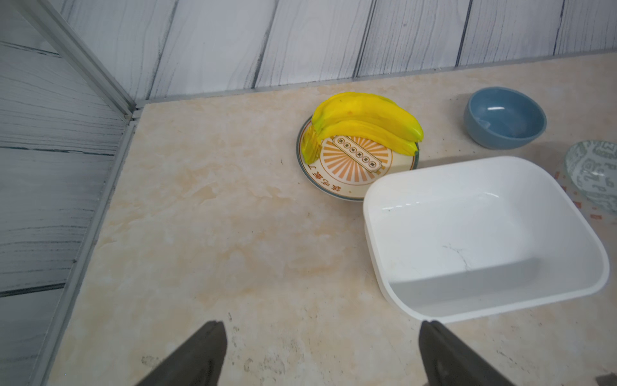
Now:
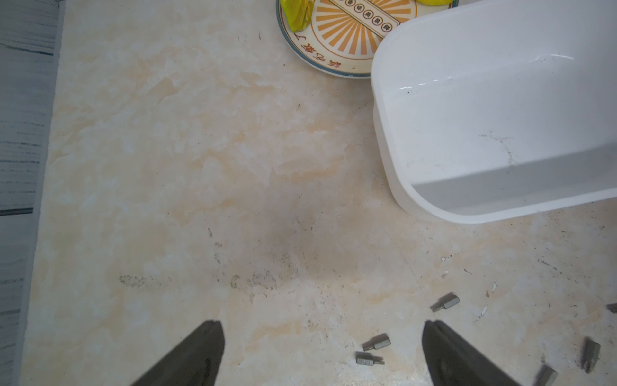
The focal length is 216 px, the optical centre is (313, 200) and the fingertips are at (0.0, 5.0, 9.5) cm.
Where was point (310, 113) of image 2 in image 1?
[317, 220]
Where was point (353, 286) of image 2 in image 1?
[351, 372]
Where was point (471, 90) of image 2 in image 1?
[434, 212]
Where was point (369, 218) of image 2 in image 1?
[363, 309]
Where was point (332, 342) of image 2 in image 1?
out of view
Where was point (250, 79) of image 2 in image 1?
[272, 192]
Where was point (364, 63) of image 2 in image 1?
[357, 188]
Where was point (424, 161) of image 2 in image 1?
[402, 264]
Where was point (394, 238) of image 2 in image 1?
[384, 327]
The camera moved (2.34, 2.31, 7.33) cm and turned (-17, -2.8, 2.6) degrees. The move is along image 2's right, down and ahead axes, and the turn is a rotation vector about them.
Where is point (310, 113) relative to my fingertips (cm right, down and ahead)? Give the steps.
In image 1: (317, 220)
Lens distortion: small, but non-square pixels can throw off triangulation
Depth by eye ~ 24.1 cm
Right of the camera ~ -0.3 cm
Down from the camera ~ -9.1 cm
Offset = (right, down, depth) - fingertips = (-0.3, -9.1, 24.1) - (0.0, 5.0, 9.5) = (-0.3, -14.1, 14.6) cm
Would the fingertips close on that exact spot? no
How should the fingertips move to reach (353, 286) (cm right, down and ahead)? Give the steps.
In image 1: (351, 372)
Lens distortion: small
With the camera's turn undone = (351, 372) rotated by (17, 2.8, -2.6) degrees = (360, 285)
Shift in x = 360 - 353 = 7 px, too small to triangulate
Depth by eye ~ 20.2 cm
Right of the camera ~ 3.7 cm
Down from the camera ~ 7.5 cm
Offset = (right, down, depth) - fingertips = (3.7, 7.5, 20.2) - (0.0, 5.0, 9.5) = (3.7, 2.5, 10.7) cm
Would the fingertips close on that exact spot? no
